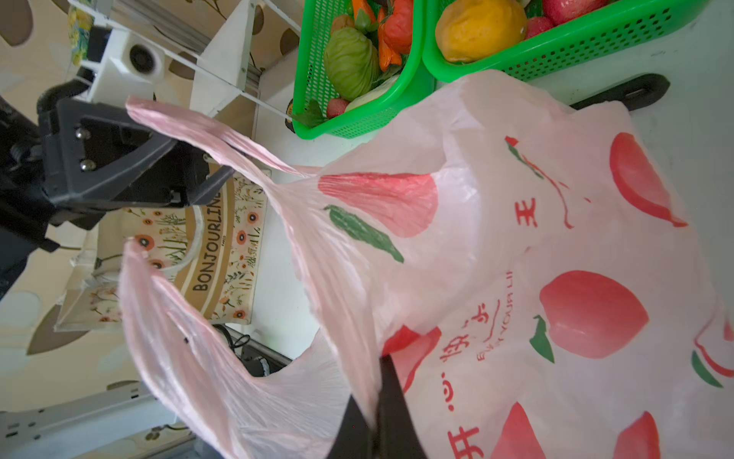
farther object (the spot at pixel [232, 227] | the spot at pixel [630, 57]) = spot at pixel [232, 227]
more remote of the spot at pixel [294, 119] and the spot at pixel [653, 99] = spot at pixel [294, 119]
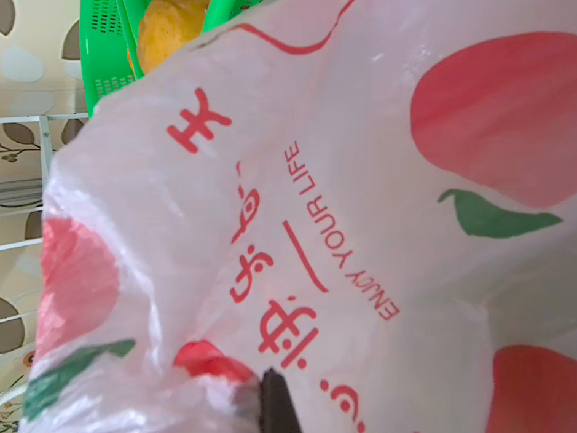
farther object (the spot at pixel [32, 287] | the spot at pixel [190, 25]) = spot at pixel [32, 287]
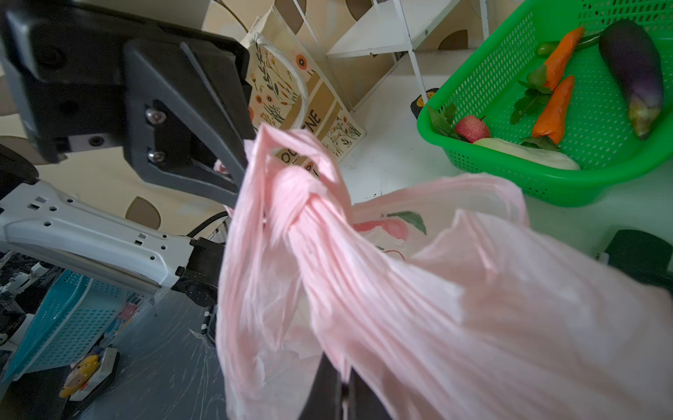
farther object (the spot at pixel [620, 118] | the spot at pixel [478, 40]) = spot at pixel [478, 40]
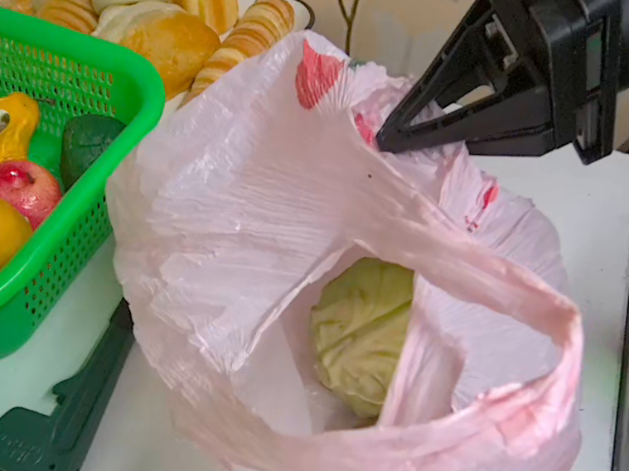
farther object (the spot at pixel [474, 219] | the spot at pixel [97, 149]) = spot at pixel [97, 149]
